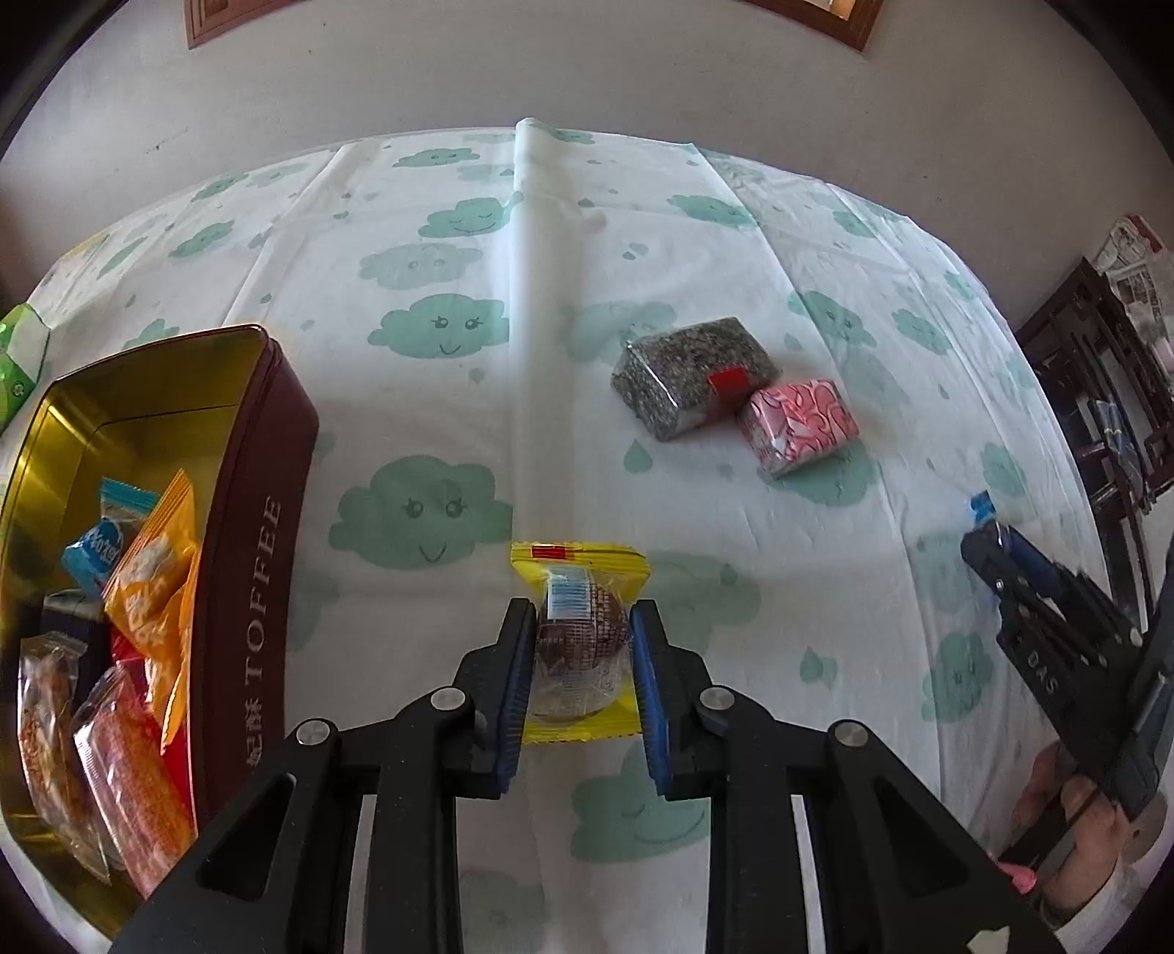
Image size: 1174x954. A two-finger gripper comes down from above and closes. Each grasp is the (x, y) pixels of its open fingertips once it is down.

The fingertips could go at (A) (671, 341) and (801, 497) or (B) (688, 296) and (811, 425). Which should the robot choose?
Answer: A

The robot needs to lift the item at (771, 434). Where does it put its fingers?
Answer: [[611, 349], [682, 463]]

